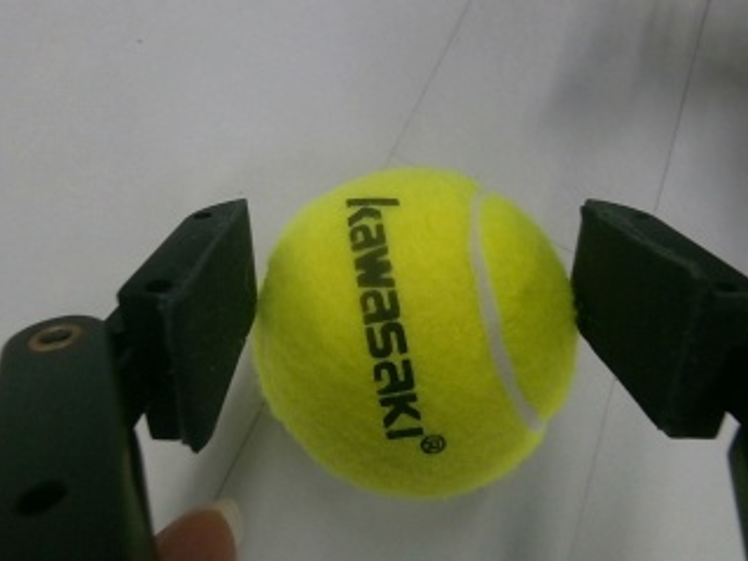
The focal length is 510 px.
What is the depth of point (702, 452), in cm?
15.4
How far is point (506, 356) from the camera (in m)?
0.084
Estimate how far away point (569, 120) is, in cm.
18.3
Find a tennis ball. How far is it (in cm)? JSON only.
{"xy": [417, 333], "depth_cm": 8.2}
